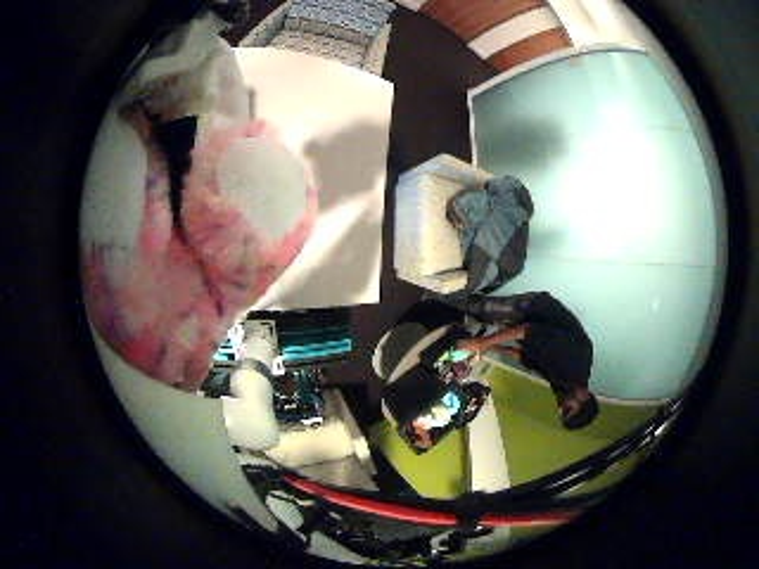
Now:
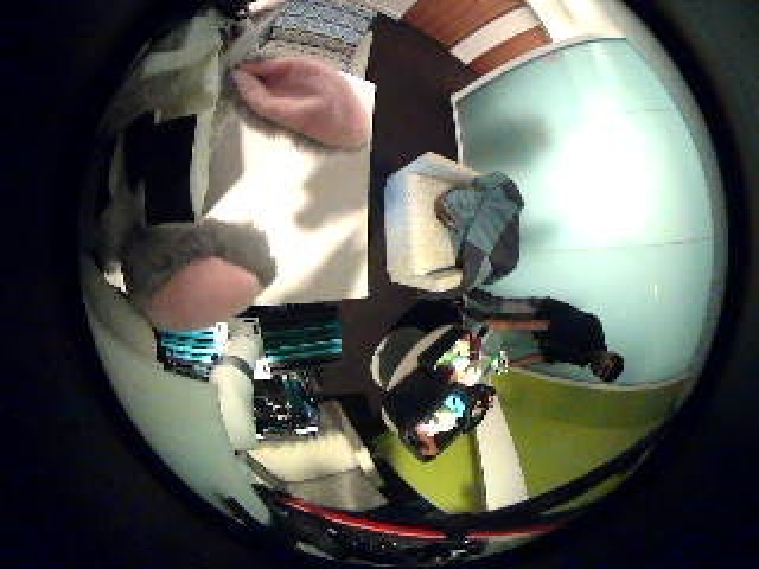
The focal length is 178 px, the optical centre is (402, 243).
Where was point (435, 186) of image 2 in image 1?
[447, 187]
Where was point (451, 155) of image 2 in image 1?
[465, 155]
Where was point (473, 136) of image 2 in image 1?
[487, 135]
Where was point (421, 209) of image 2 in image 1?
[431, 210]
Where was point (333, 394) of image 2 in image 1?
[336, 383]
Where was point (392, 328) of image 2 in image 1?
[396, 323]
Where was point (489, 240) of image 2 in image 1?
[497, 245]
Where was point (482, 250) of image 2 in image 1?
[489, 253]
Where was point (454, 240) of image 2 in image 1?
[462, 242]
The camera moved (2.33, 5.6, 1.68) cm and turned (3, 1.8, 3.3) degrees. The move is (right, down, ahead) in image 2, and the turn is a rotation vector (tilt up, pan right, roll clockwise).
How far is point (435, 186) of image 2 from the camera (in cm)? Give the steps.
Same point in image 1: (447, 187)
Lens distortion: small
Corrected for the turn = (447, 187) rotated by (-3, -1.8, -3.3) degrees = (438, 195)
Shift in y = 195 − 186 = 9 px, too small to triangulate
Estimated depth ≈ 116.4 cm
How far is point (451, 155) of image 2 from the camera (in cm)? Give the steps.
Same point in image 1: (465, 155)
Lens distortion: too large to triangulate
Estimated depth ≈ 208.6 cm
